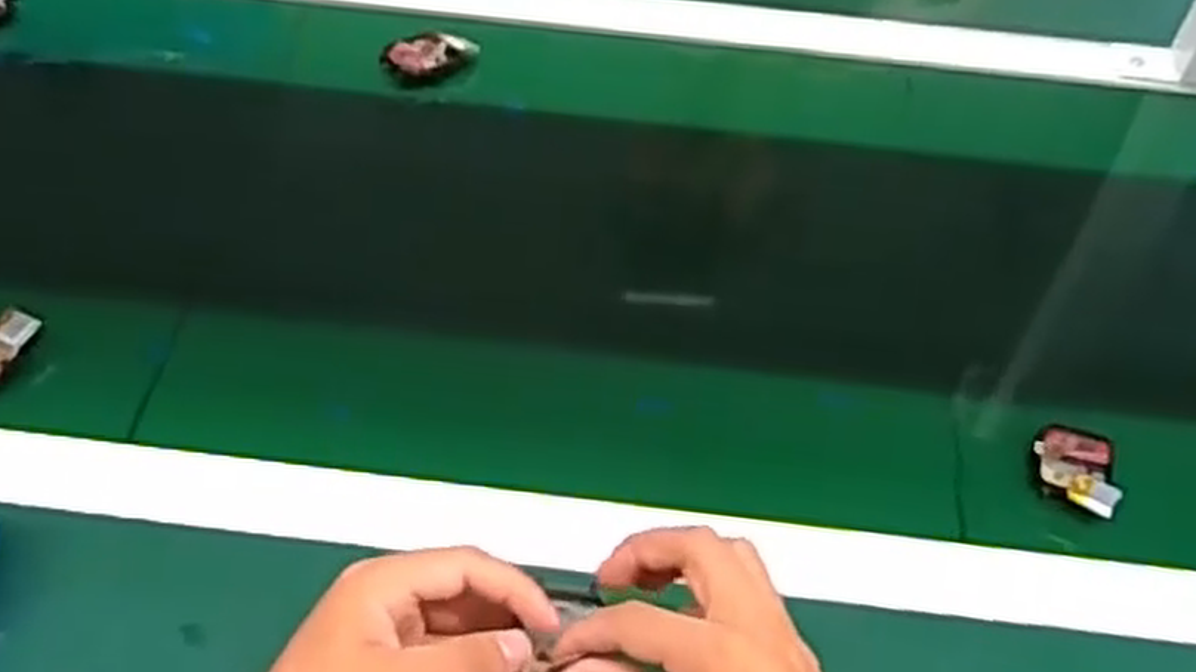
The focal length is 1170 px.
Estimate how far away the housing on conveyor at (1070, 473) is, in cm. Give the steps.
Edges: (1040, 430), (1110, 520)
Physical size ≈ 5.7 cm
Apparent size = √((1110 − 1040)² + (520 − 430)²) = 114 px
Depth = focal length × physical size / apparent size = 1170 × 5.7 / 114 = 58.5 cm
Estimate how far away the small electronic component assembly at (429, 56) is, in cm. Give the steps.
Edges: (383, 71), (479, 47)
Physical size ≈ 6.4 cm
Apparent size = √((479 − 383)² + (71 − 47)²) = 99 px
Depth = focal length × physical size / apparent size = 1170 × 6.4 / 99 = 75.6 cm
